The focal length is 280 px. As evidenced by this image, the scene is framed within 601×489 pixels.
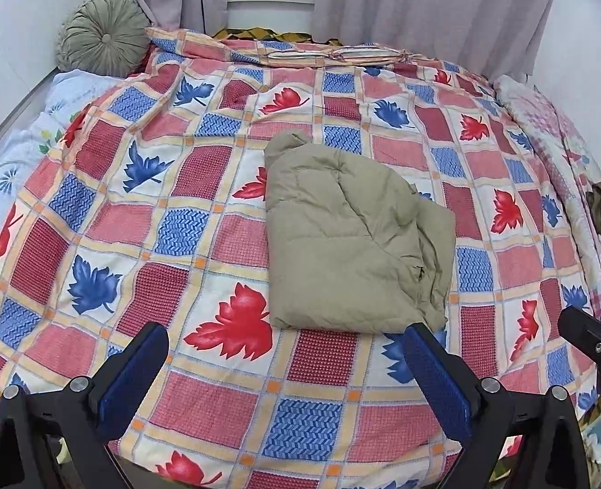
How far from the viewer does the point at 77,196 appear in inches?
17.76

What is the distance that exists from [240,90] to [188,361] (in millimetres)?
656

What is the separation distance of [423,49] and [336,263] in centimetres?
107.0

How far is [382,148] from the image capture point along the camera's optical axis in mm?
654

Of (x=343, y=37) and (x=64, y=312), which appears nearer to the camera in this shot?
(x=64, y=312)

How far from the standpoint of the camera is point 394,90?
0.748m

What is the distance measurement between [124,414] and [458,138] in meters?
0.907

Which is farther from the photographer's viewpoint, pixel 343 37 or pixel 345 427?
pixel 343 37

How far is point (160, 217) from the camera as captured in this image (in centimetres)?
50.0

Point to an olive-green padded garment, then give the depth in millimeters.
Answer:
(351, 241), 401 millimeters

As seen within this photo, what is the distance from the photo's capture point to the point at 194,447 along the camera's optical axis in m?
0.309

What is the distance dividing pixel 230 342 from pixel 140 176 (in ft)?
1.334

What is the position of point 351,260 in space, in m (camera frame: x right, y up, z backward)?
(0.071, -0.023, -0.389)

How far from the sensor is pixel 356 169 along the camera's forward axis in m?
0.436

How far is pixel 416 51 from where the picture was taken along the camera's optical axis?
0.886m

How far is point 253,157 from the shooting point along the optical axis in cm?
59.2

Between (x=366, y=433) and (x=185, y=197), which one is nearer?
(x=366, y=433)

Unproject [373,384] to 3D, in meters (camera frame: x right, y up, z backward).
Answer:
(0.116, -0.218, -0.394)

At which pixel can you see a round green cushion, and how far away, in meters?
(104, 35), 0.573 meters
